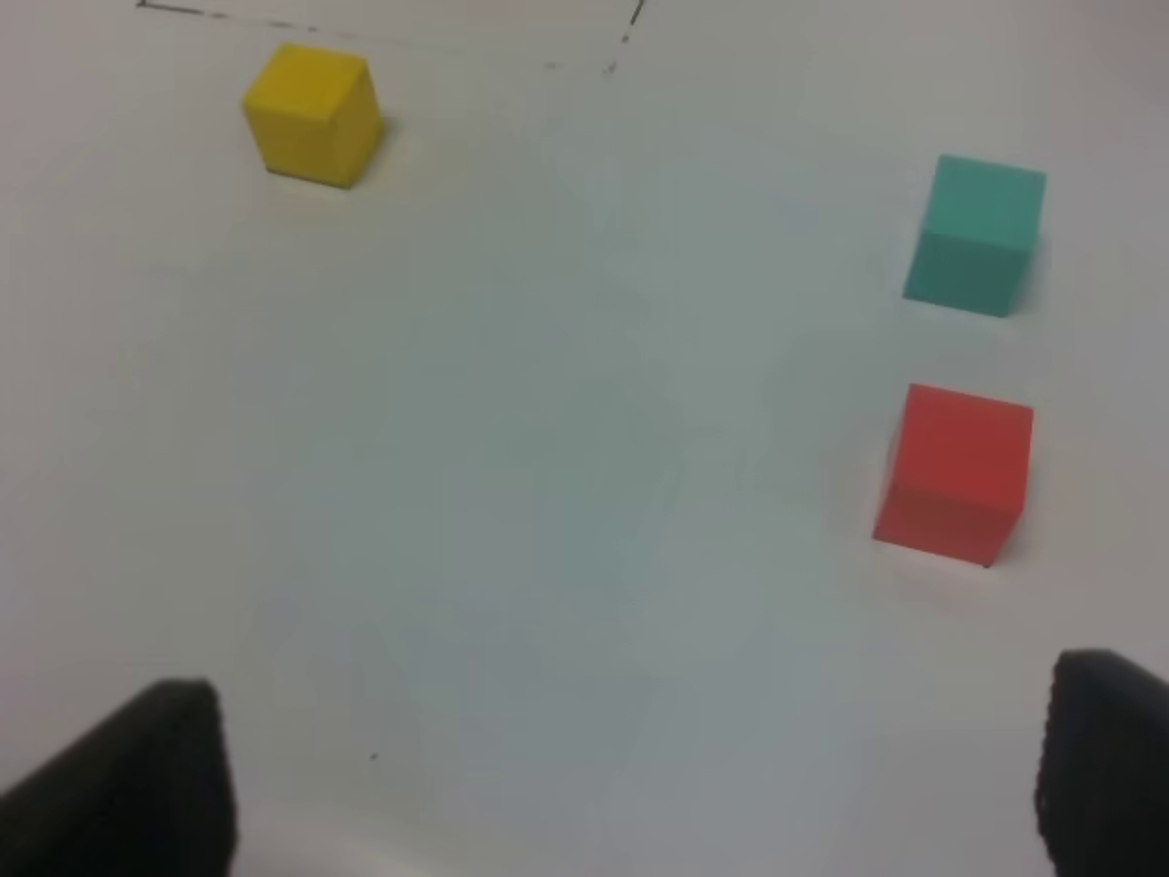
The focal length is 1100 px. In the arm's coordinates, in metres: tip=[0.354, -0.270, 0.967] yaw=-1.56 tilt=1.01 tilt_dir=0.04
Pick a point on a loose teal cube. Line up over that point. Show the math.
Loose teal cube: pixel (979, 231)
Where the gripper would land: below the image
Gap right in the image ≈ 0.135 m
Gap up in the image ≈ 0.253 m
Image right, in the arm's axes = (cos(yaw), sin(yaw)) = (cos(-1.56), sin(-1.56)) = (0.011, -1.000)
Image up, in the arm's axes = (-sin(yaw), cos(yaw)) = (1.000, 0.011)
Move = gap right · image right + gap up · image up = 0.135 · (0.011, -1.000) + 0.253 · (1.000, 0.011) = (0.254, -0.132) m
Target = tip + move = (0.354, -0.270) + (0.254, -0.132) = (0.608, -0.402) m
Distance to move = √(0.254² + (-0.132)²) = 0.286 m
Lined up before moving (within 0.02 m)? 0.286 ≥ 0.02, so no
